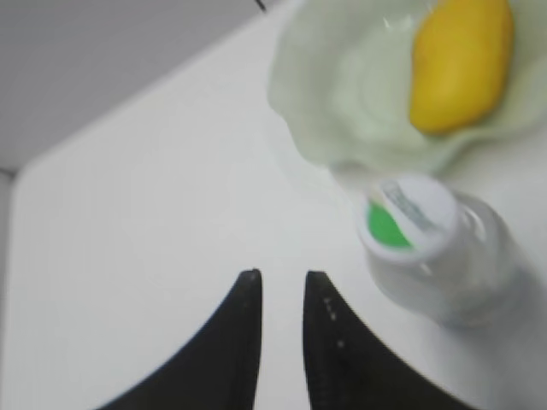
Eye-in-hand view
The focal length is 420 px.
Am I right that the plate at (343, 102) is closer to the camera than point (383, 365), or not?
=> no
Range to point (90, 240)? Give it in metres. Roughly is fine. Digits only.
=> 0.45
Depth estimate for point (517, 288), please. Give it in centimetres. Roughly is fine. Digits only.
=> 26
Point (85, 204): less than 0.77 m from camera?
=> yes
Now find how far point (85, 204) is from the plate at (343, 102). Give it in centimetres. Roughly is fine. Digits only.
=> 30
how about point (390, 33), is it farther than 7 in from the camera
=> yes
